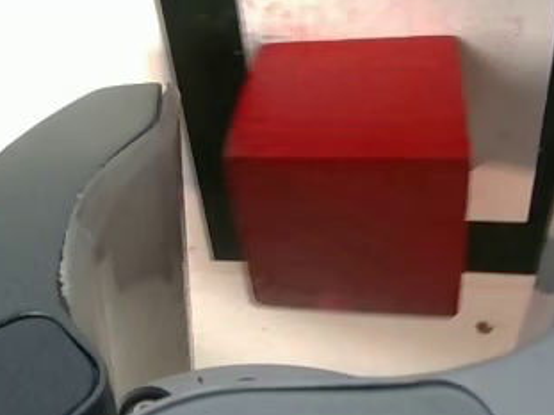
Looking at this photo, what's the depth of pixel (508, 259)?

0.184 metres.

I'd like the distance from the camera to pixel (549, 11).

0.139 metres.

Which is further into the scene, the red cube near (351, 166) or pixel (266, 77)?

Pixel (266, 77).

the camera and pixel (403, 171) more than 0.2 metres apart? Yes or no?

No.

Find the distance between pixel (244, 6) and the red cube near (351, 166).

0.048 metres.

